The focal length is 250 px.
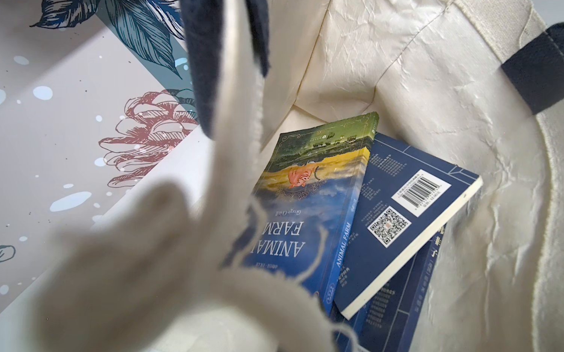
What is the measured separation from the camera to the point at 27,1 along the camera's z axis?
42.2 centimetres

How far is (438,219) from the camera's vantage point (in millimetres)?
171

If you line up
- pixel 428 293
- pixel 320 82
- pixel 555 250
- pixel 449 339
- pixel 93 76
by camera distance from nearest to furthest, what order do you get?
pixel 555 250
pixel 449 339
pixel 428 293
pixel 320 82
pixel 93 76

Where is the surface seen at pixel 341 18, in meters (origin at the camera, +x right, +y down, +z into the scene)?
(0.062, -0.153, 0.249)

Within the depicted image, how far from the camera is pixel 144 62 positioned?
0.533 metres

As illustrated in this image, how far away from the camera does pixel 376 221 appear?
200 mm

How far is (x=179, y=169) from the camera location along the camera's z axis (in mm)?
515

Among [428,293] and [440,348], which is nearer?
[440,348]

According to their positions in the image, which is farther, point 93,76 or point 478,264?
point 93,76

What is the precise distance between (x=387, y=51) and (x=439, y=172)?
0.377ft

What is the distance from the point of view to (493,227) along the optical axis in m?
0.157

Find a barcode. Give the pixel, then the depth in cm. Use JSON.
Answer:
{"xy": [421, 193], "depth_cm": 19.0}

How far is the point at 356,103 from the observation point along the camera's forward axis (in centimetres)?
29.8

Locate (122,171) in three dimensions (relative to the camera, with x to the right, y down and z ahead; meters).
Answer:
(-0.342, -0.011, 0.582)

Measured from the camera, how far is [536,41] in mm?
133

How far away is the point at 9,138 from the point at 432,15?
2.133 ft

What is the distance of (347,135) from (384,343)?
180 millimetres

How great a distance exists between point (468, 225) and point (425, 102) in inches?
4.08
